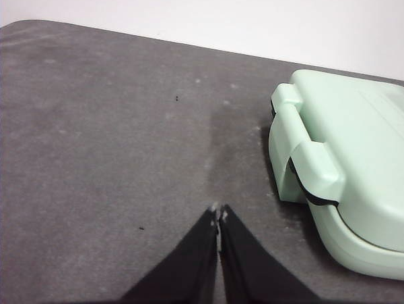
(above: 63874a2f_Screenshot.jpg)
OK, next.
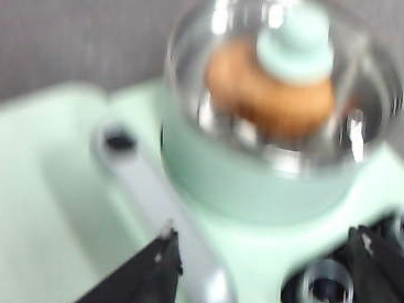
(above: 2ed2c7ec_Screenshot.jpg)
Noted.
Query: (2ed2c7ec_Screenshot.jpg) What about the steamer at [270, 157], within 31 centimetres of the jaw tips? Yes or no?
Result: yes
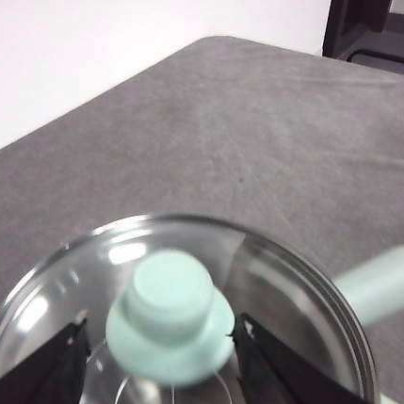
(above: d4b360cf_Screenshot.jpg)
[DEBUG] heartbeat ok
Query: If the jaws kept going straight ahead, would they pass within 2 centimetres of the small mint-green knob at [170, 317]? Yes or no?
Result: yes
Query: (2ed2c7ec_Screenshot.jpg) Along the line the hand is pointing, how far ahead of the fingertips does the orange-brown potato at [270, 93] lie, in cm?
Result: 20.5 centimetres
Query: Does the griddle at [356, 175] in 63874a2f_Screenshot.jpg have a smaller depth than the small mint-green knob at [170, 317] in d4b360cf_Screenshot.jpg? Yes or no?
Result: no
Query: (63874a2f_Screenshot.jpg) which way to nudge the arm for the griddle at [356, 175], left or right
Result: right
